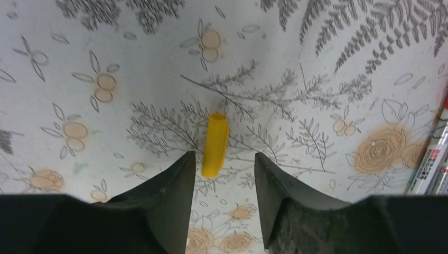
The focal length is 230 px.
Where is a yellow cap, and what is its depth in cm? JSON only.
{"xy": [216, 137], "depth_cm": 14.0}
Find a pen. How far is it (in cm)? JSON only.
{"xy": [437, 145], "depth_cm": 17.1}
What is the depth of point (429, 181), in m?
0.185
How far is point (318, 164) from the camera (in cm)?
17.4
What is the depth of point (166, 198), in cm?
7.9
